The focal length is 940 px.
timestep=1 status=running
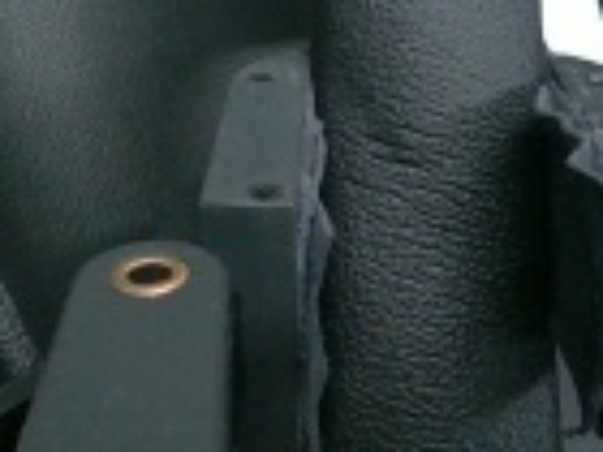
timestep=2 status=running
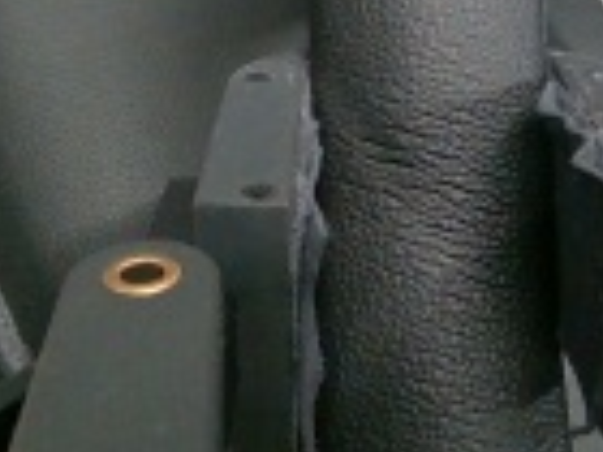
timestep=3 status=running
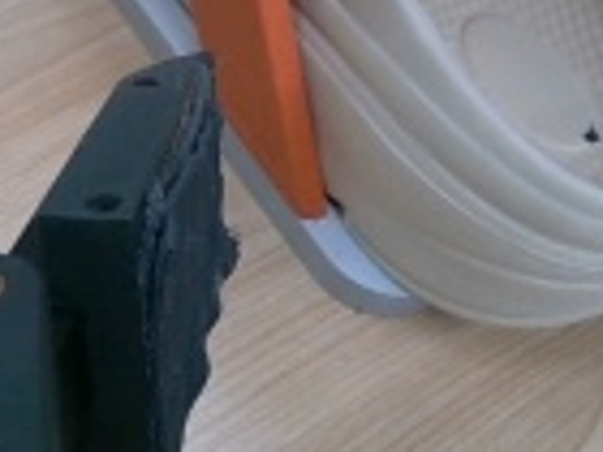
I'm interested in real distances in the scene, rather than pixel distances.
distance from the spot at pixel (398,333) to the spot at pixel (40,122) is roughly 10 cm
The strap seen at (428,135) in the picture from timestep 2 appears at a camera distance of 10 cm.
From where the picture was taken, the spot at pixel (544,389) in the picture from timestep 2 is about 9 cm away.
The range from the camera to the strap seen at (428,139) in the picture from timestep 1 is 10 cm.
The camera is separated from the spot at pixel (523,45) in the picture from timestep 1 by 10 cm.
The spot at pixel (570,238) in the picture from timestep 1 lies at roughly 9 cm from the camera.
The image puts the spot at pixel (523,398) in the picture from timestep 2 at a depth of 9 cm.
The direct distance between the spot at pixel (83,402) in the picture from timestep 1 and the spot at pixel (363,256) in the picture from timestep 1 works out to 4 cm.
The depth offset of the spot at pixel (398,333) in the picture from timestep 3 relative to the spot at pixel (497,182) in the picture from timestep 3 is 5 cm.
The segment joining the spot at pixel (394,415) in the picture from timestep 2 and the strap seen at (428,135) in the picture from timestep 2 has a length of 3 cm.
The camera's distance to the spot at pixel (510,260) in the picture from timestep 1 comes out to 10 cm.
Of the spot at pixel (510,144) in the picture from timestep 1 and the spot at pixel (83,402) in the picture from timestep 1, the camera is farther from the spot at pixel (510,144) in the picture from timestep 1.
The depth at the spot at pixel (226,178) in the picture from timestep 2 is 8 cm.
